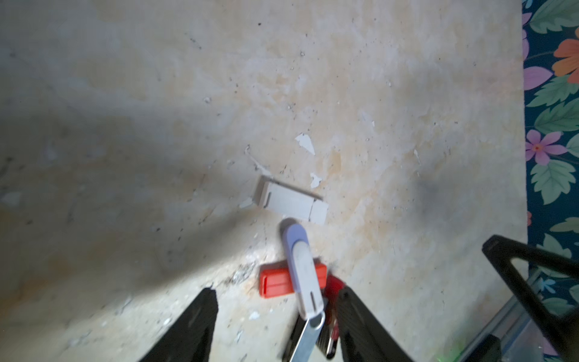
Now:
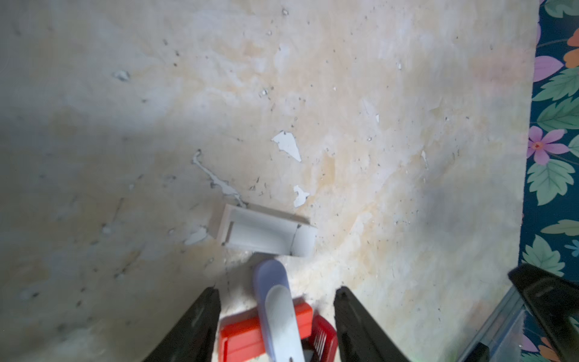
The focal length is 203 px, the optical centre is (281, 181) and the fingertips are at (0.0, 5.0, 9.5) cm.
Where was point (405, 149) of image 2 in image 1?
[398, 148]
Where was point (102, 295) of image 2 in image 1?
[192, 235]
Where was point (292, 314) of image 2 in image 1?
[313, 266]
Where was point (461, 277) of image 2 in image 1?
[463, 265]
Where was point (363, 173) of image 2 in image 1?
[363, 165]
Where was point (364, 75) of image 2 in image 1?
[360, 92]
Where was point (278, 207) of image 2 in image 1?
[299, 187]
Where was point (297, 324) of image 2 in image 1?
[316, 276]
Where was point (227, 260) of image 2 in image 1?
[265, 222]
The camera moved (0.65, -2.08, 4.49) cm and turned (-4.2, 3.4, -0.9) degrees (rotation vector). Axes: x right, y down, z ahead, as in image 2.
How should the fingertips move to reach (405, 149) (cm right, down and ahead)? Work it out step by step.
Match in image 1: (398, 148)
Lens distortion: small
With the camera's turn undone = (398, 148) rotated by (4.2, -3.4, 0.9) degrees = (385, 136)
Shift in x = 385 - 405 = -20 px
Pixels from centre = 385 - 281 = 104 px
Depth = (focal length * move right - pixels from centre * move ahead) / shift = (203 * 0.65 - 104 * 4.49) / (-20) = (131.95 - 466.96) / (-20) = -335.01 / (-20) = 16.8 cm
Right of the camera ~ 10.3 cm
Down from the camera ~ -2.5 cm
Offset = (right, down, depth) - fingertips = (10.3, -2.5, 16.8) - (0.0, 5.0, 9.5) = (10.3, -7.5, 7.3) cm
Between the fingers? no
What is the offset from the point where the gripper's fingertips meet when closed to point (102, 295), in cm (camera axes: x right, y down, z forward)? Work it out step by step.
Match in image 1: (192, 235)
Lens distortion: small
With the camera's turn undone = (192, 235) rotated by (4.2, -3.4, 0.9) degrees = (178, 219)
Shift in x = 178 - 102 = 76 px
Pixels from centre = 178 - 281 = -103 px
Depth = (focal length * move right - pixels from centre * move ahead) / shift = (203 * 0.65 - (-103) * 4.49) / 76 = (131.95 - (-462.47)) / 76 = 594.42 / 76 = 7.8 cm
Right of the camera ~ -6.9 cm
Down from the camera ~ 4.1 cm
Offset = (right, down, depth) - fingertips = (-6.9, 4.1, 7.8) - (0.0, 5.0, 9.5) = (-6.9, -0.9, -1.7) cm
Between the fingers? no
